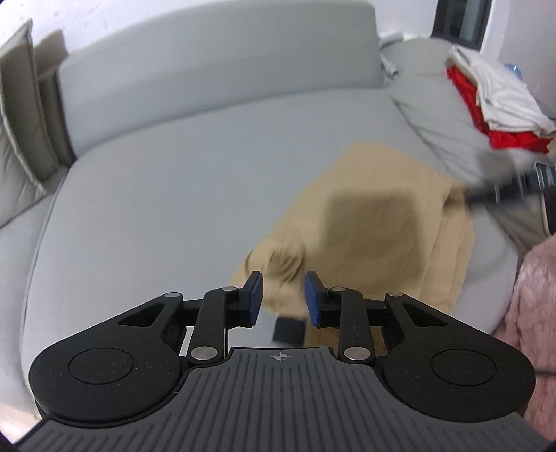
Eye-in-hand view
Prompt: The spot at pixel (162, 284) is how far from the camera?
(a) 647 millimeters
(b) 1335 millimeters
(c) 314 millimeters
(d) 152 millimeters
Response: c

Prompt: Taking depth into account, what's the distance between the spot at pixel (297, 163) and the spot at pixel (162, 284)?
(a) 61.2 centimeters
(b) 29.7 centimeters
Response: b

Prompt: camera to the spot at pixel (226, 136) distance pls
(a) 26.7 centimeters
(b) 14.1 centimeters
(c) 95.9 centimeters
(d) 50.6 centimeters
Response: d

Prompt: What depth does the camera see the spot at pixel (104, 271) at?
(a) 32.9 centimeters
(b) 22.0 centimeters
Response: a

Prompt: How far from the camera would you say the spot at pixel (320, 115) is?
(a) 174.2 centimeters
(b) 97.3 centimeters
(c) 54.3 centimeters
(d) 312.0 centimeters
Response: c

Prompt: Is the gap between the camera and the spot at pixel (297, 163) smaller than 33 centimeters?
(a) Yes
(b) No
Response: b

